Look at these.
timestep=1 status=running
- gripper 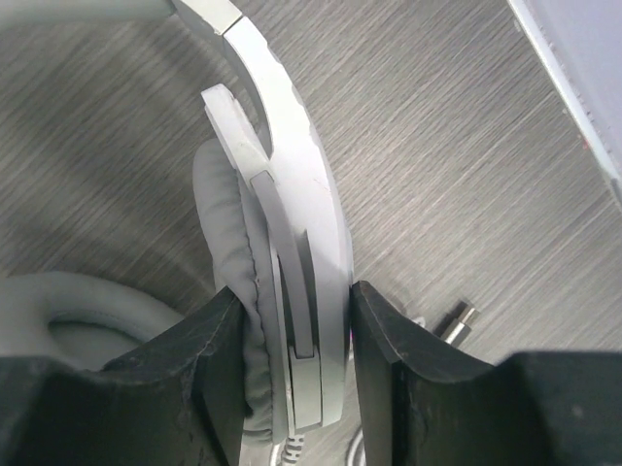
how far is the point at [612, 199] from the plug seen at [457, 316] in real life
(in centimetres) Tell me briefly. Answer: Roughly 13.2 centimeters in a straight line.
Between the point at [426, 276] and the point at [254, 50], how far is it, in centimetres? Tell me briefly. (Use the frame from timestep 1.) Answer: approx 18.3 centimeters
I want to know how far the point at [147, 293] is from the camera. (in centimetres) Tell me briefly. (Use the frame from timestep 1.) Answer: 22.6 centimeters.
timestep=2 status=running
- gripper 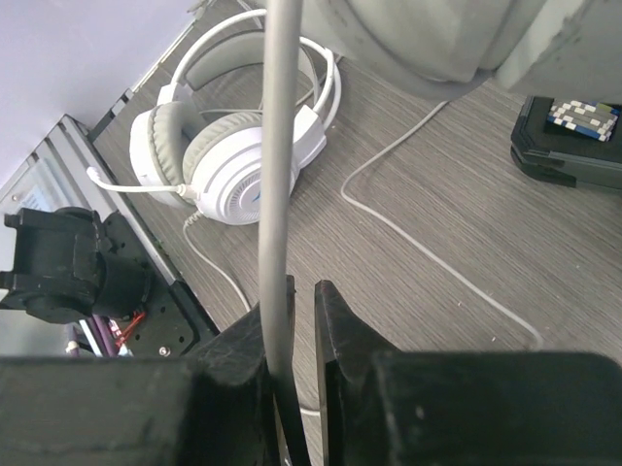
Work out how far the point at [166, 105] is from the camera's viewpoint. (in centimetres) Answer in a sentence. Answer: I'd say 38.0 centimeters.
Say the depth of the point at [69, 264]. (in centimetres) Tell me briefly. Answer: Around 33.7 centimeters.
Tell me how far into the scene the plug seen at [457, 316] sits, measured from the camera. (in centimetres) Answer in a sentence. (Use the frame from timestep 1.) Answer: The camera is 27.7 centimeters from the plug seen at [457, 316].
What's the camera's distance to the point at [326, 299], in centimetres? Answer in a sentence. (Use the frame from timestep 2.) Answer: It's about 11.8 centimeters away.
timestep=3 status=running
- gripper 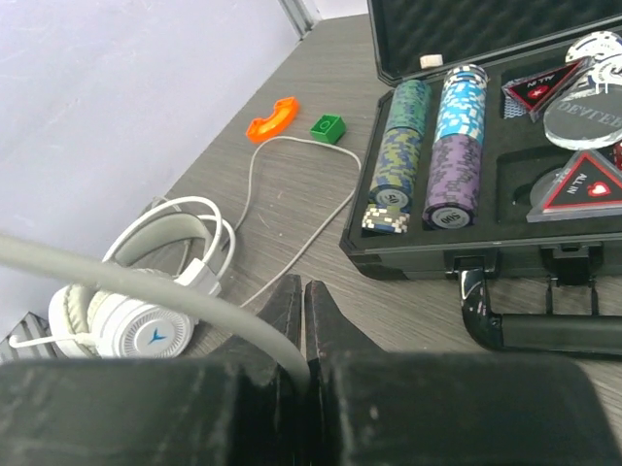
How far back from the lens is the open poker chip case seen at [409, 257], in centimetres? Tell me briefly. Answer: Roughly 31.7 centimeters.
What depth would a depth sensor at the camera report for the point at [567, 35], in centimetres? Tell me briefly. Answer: 35.9 centimeters from the camera.
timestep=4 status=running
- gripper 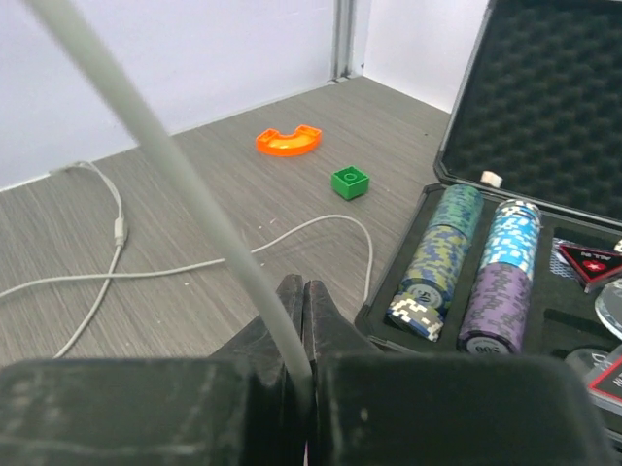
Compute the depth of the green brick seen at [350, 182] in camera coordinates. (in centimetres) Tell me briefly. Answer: Roughly 48.3 centimeters from the viewpoint.
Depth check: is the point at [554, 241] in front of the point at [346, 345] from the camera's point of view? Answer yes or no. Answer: no
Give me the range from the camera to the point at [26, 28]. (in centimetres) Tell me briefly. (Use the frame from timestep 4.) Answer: Maybe 49.9 centimeters.
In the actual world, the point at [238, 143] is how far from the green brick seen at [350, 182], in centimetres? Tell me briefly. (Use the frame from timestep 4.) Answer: About 19.0 centimeters.
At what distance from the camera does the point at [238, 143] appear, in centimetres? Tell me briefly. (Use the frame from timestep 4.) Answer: Depth: 58.6 centimeters.
